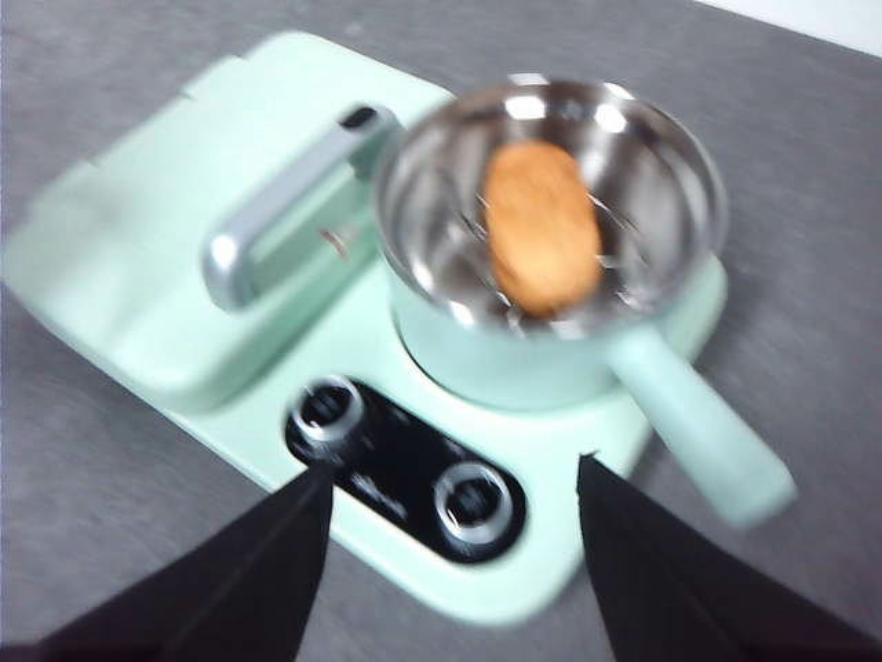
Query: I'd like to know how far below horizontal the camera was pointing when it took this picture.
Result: About 58°.
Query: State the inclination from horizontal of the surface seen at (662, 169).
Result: About 67°.
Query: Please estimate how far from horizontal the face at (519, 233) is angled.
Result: About 17°.
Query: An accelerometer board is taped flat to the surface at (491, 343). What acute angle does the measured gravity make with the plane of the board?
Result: About 2°.
